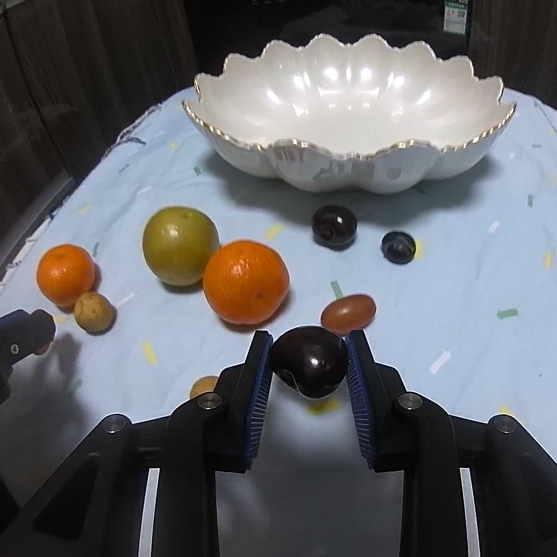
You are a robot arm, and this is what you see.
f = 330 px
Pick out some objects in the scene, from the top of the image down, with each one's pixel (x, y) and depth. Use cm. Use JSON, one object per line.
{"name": "white scalloped bowl", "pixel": [326, 113], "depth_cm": 31.0}
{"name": "green round fruit", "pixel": [178, 243], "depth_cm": 16.4}
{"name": "orange fruit", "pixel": [65, 272], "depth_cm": 16.6}
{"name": "orange fruit", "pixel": [246, 282], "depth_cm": 14.8}
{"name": "small brown longan", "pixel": [206, 384], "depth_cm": 12.8}

